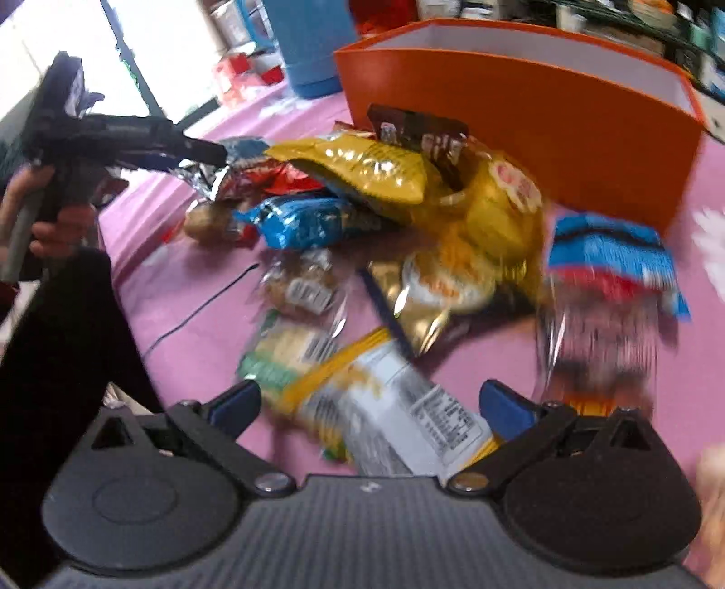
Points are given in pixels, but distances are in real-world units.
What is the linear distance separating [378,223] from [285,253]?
0.06 meters

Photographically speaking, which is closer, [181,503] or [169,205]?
[181,503]

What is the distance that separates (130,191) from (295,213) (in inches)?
17.08

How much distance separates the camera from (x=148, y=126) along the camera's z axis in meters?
0.16

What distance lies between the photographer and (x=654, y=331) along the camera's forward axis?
11.7cm

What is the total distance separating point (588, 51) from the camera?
0.20m

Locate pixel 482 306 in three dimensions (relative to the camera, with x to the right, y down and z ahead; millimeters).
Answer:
(52, 2, 155)

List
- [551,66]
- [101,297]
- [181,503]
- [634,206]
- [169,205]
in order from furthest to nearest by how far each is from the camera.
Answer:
[169,205] → [101,297] → [634,206] → [551,66] → [181,503]

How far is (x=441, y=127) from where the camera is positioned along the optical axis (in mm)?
175

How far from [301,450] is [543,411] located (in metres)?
0.11

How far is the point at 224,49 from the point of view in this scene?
4.768 feet

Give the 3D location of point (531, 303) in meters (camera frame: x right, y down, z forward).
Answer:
(0.080, 0.001, 0.158)

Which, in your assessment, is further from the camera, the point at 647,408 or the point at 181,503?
the point at 647,408

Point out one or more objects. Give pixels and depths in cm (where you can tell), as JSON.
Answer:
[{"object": "blue packet", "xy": [611, 254], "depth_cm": 14.7}, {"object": "orange box", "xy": [521, 118], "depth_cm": 17.5}, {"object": "yellow packet", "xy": [362, 168], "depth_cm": 14.7}, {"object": "thin dark cable", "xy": [199, 308]}]

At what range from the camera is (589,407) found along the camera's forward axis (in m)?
0.12

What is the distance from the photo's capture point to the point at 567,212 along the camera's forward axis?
201 mm

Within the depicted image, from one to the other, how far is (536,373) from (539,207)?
0.08 metres

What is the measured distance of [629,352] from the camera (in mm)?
116
